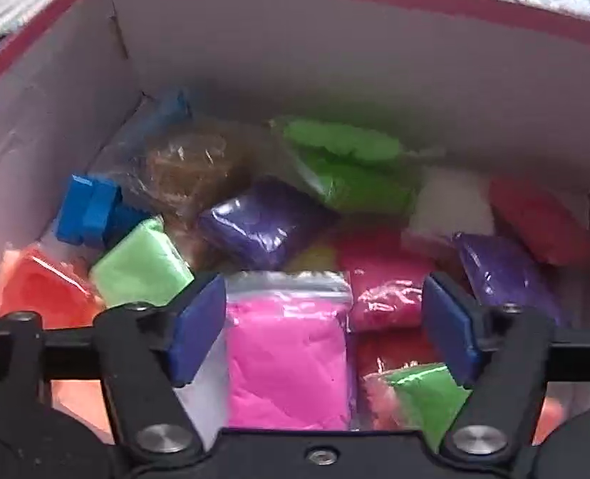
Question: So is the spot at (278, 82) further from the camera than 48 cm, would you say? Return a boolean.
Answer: false

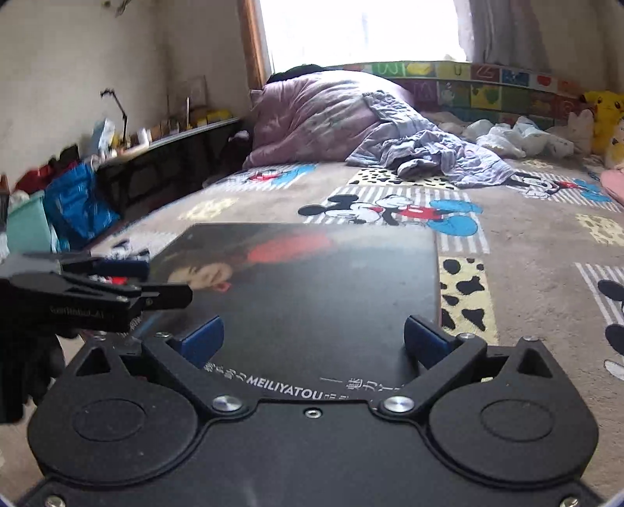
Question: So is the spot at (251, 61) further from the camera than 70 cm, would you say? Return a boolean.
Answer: true

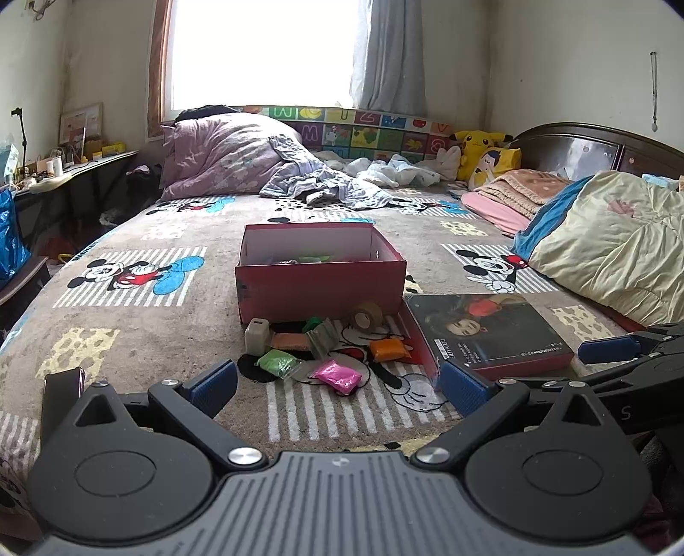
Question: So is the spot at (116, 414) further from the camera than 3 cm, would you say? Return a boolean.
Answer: true

